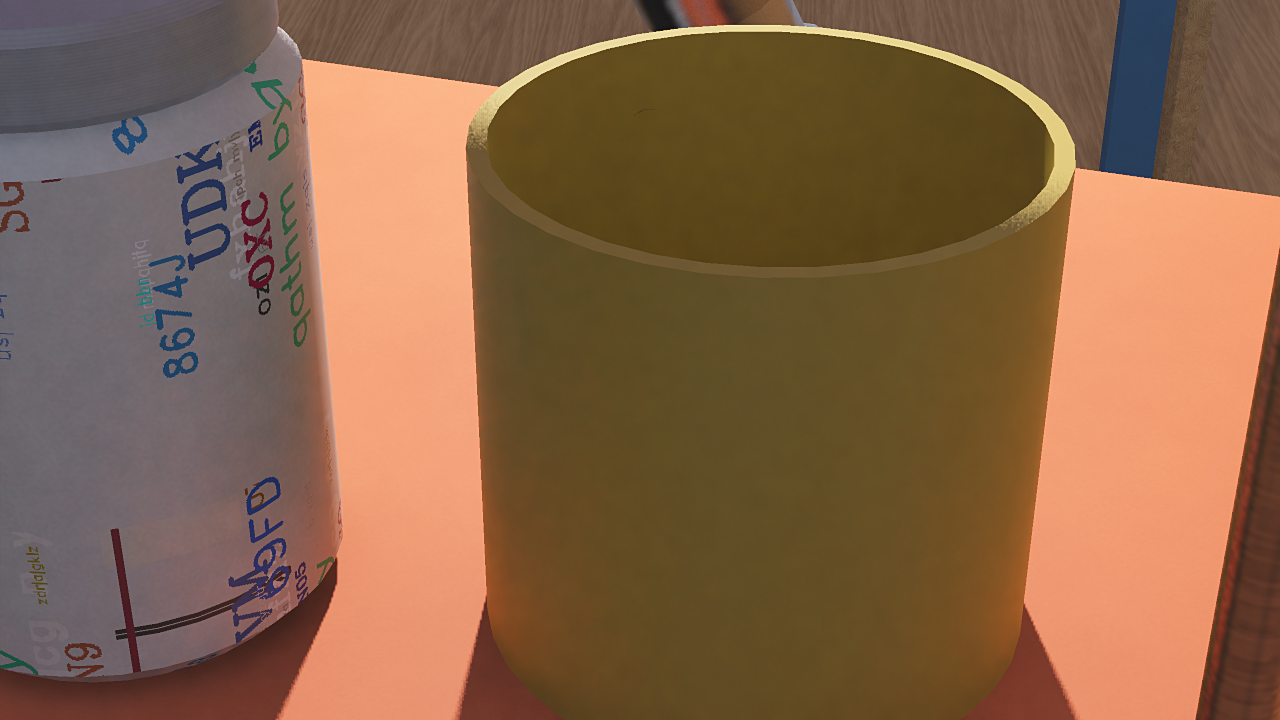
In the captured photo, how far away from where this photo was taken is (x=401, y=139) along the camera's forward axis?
514mm

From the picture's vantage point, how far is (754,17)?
706 mm

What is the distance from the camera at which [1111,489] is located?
1.244 feet

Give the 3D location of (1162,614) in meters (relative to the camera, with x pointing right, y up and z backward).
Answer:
(0.089, -0.043, -0.347)

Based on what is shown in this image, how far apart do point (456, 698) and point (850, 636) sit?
0.067 metres

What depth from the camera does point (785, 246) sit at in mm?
365

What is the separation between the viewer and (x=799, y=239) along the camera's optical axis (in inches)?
14.33

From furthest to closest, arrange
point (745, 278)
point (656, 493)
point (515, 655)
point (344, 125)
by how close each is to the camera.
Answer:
point (344, 125), point (515, 655), point (656, 493), point (745, 278)

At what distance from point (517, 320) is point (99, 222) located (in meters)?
0.060

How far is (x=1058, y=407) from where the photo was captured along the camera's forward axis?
404 millimetres

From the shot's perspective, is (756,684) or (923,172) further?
(923,172)

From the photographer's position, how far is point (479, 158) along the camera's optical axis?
0.301 m

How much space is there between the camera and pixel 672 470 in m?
0.288

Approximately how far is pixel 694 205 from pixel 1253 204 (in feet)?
0.598

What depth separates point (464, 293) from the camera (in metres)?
0.445

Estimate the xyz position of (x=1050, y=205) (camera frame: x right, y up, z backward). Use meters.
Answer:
(0.058, 0.022, -0.288)

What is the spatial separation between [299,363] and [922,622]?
10.5 centimetres

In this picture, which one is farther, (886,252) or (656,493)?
(886,252)

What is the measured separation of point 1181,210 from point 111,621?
275 millimetres

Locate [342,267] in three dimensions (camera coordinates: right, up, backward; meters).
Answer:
(-0.066, 0.021, -0.455)

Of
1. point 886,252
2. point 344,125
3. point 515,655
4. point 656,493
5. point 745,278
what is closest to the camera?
point 745,278

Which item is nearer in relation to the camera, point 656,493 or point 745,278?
point 745,278

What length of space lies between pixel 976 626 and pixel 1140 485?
0.259 feet
